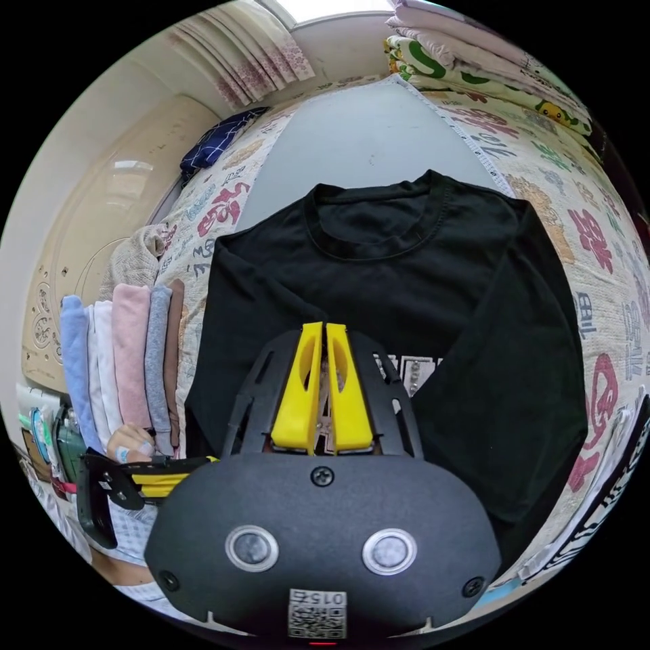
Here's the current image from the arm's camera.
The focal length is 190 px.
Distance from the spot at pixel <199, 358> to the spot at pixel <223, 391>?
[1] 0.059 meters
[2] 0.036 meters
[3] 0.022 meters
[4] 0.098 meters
[4]
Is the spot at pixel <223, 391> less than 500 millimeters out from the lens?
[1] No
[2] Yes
[2]
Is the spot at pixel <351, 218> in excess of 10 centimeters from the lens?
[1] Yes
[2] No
[1]
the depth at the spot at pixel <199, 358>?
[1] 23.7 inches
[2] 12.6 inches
[2]
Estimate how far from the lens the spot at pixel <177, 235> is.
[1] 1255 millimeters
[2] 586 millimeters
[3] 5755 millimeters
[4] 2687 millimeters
[2]
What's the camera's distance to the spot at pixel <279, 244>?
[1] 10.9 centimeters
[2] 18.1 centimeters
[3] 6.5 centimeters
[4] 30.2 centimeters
[4]
